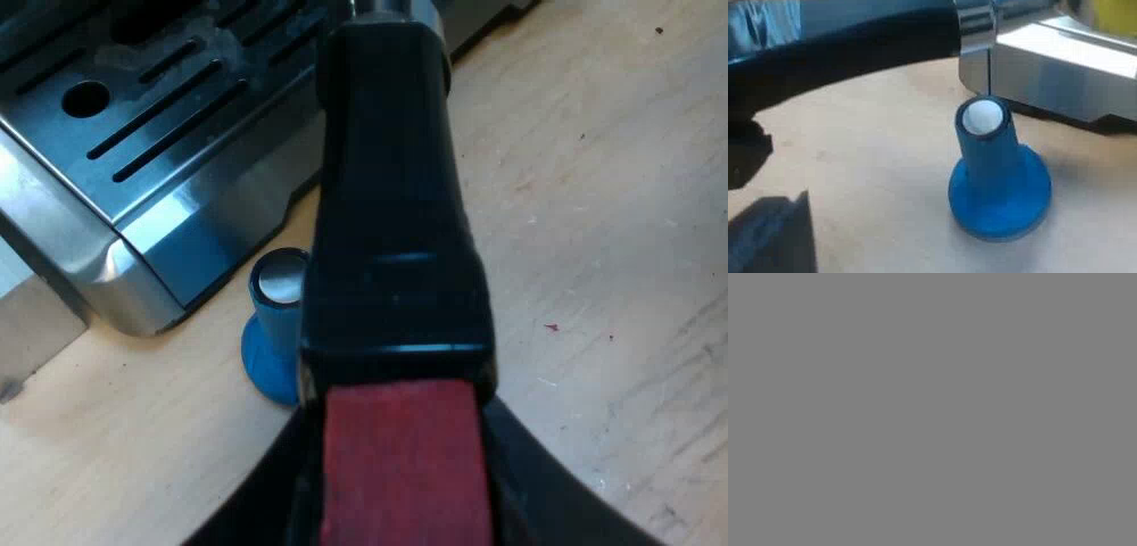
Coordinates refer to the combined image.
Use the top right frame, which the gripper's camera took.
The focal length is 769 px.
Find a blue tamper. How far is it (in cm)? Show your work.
Position in the image: (997, 177)
Edge pixels: (954, 168), (1048, 168)
Apparent size = 1048 - 954 = 94 px
Physical size ≈ 4.6 cm
Distance = focal length * physical size / apparent size = 769 * 4.6 / 94 = 37.6 cm
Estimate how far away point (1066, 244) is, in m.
0.365
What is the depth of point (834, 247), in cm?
37.4
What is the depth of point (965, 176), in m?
0.372
